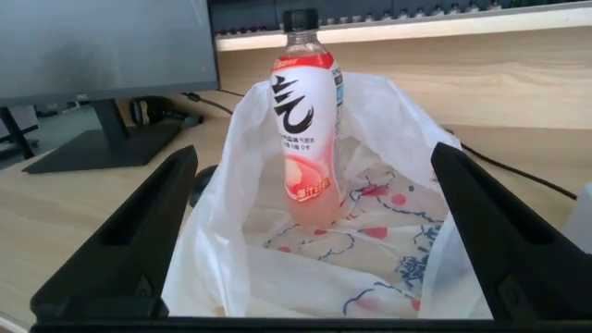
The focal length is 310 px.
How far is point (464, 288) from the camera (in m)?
0.224
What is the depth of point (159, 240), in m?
0.088
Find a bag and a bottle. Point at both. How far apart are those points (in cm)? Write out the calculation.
Bag: pixel (381, 266), depth ≈ 26.7 cm
Bottle: pixel (307, 79), depth ≈ 24.7 cm
Gap in the image plane ≈ 17.1 cm
Depth gap = 26.7 - 24.7 = 2.0 cm
Straight-line distance = √(gap in the image plane² + depth gap²) = √(17.1² + 2.0²) = 17.2 cm
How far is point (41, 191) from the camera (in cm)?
48.3
